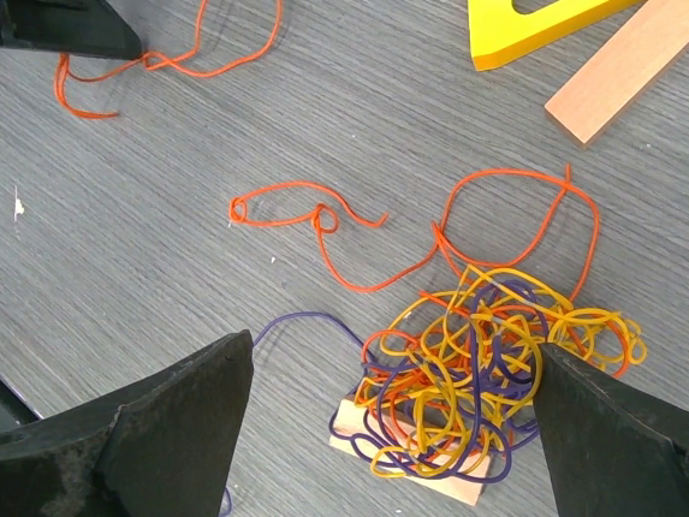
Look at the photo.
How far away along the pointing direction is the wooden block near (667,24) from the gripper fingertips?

about 14.1 centimetres

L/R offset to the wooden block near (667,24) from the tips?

right by 11.5 centimetres

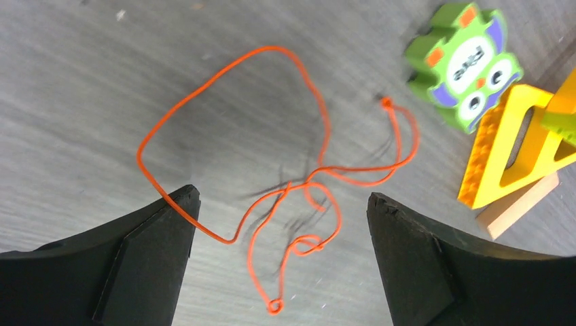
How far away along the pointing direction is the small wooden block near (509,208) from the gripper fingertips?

about 4.8 centimetres

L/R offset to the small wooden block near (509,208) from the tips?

right by 19.3 centimetres

